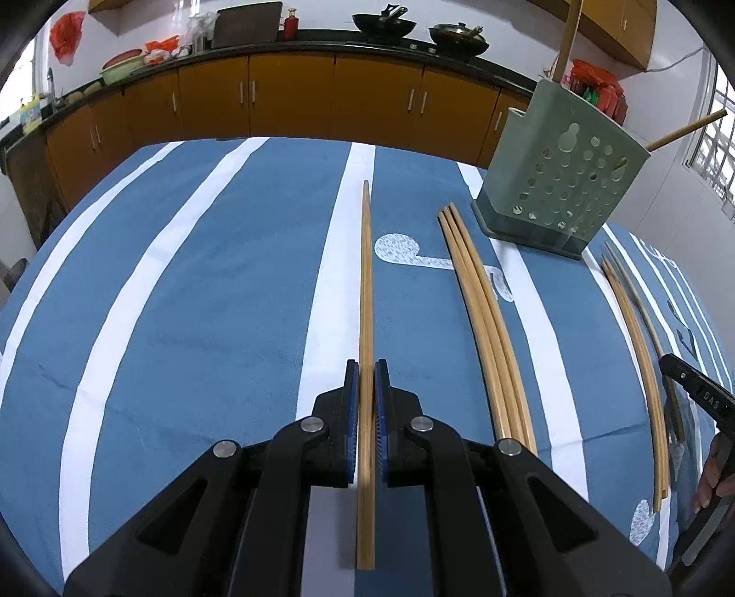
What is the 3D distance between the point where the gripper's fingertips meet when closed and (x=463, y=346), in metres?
0.057

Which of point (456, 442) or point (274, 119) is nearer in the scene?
point (456, 442)

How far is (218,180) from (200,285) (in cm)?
13.4

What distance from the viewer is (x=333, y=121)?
1.100 m

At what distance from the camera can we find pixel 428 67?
89.4 cm

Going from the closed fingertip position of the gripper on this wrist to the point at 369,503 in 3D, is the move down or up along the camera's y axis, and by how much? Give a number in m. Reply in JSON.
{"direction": "down", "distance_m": 0.044}

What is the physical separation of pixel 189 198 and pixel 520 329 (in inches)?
10.93

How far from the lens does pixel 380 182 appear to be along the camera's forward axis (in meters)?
0.250

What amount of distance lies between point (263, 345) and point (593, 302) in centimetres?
26.4

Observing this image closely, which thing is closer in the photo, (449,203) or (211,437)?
(211,437)

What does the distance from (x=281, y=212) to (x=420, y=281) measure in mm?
115

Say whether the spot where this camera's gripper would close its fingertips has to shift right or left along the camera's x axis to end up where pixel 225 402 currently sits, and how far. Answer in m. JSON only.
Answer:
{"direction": "left", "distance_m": 0.063}

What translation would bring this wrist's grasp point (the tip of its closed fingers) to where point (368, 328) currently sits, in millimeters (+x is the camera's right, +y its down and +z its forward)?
(1, -20, 11)

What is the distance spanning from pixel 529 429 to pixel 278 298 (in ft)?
0.492

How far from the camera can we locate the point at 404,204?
0.231 m

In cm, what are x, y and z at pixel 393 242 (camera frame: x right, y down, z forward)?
(1.9, -3.9, 19.6)

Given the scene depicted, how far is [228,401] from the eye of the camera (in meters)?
0.111

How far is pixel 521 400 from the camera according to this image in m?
0.124

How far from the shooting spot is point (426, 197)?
0.246 meters

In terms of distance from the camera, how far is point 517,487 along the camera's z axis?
0.049 metres

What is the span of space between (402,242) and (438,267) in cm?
3.2

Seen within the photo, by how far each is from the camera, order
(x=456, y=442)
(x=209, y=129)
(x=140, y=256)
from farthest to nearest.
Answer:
(x=209, y=129), (x=140, y=256), (x=456, y=442)

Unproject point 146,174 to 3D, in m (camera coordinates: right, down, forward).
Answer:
(-0.249, -0.140, 0.225)

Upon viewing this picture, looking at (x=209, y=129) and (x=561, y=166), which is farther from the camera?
(x=209, y=129)

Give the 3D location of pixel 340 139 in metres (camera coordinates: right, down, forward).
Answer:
(-0.124, -0.742, 1.176)

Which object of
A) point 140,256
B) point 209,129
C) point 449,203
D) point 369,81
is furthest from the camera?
point 209,129

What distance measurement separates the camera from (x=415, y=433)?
0.072 metres
